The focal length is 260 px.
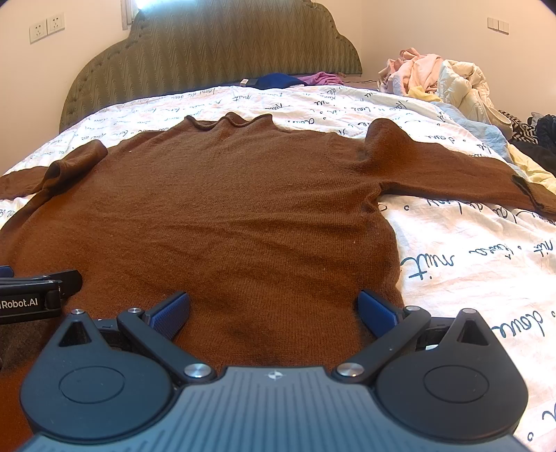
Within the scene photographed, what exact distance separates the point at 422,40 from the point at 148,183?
2.171m

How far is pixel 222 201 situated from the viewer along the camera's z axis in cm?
21.2

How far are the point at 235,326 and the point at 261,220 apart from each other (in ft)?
0.271

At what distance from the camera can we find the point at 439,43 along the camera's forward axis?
1.229 metres

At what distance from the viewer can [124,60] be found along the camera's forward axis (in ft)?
2.576

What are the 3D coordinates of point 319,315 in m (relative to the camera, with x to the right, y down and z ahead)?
(0.023, 0.042, 0.131)

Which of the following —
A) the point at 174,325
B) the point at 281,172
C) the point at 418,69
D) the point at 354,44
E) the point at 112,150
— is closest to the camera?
the point at 174,325

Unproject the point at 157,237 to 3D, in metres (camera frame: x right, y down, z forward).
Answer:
(-0.091, 0.001, 0.182)

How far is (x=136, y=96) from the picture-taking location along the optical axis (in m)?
0.912

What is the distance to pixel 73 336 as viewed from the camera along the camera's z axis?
6.5 centimetres

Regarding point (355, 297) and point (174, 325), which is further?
point (355, 297)

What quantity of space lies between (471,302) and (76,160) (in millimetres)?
435

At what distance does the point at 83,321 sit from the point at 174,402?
5.3 cm

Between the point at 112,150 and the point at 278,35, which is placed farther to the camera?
the point at 278,35

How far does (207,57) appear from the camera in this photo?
1034 millimetres

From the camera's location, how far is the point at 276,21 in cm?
113.4

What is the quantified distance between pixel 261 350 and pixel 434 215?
0.568ft

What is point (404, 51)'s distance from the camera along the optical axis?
787 mm

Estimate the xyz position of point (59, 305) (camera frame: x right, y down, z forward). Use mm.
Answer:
(-146, 47, 123)

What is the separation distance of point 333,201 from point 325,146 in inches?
5.10

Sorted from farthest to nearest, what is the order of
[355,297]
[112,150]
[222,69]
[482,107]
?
[222,69], [482,107], [112,150], [355,297]

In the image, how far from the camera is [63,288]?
0.132 meters

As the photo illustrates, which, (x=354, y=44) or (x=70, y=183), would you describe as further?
(x=354, y=44)
